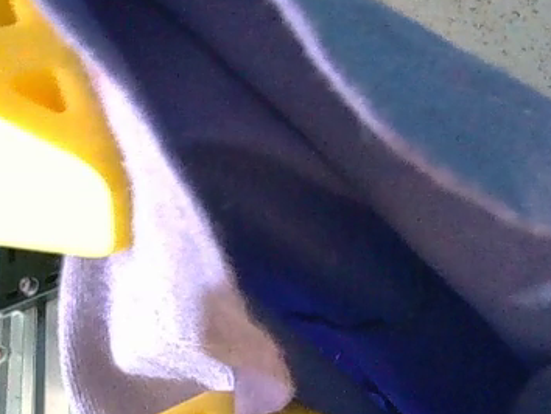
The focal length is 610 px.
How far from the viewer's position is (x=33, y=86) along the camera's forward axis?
2.63 inches

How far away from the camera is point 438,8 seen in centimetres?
40.1

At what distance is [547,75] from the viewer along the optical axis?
34.8 cm

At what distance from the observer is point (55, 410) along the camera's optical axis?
37.0 centimetres

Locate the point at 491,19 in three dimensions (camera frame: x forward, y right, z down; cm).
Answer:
(38.1, 13.2, -11.5)

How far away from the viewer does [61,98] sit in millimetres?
67

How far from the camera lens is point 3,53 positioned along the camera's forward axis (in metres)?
0.065

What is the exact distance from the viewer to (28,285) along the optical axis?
418 millimetres

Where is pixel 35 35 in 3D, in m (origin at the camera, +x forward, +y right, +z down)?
(0.068, -0.028, -0.020)

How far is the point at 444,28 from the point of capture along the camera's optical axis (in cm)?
39.2

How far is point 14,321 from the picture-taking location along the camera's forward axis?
0.419 metres

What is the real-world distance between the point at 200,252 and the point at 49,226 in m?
0.019

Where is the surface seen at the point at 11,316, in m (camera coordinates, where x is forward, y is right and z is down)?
(0.421, -0.188, 0.078)
